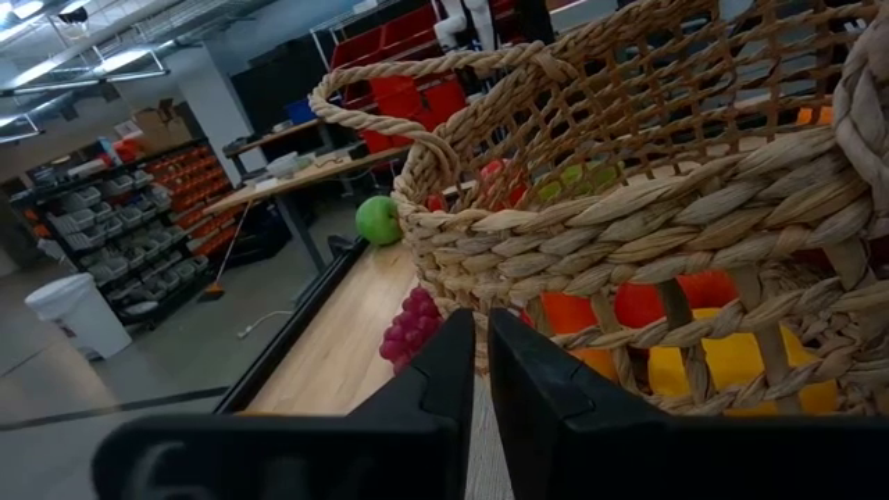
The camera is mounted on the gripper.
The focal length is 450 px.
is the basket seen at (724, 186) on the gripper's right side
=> Yes.
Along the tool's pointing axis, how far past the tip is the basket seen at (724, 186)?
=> About 13 mm, forward only.
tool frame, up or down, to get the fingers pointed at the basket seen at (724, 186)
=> It's up in the gripper's frame.
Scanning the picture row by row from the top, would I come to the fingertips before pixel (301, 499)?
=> Yes.
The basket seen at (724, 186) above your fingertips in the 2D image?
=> Yes.
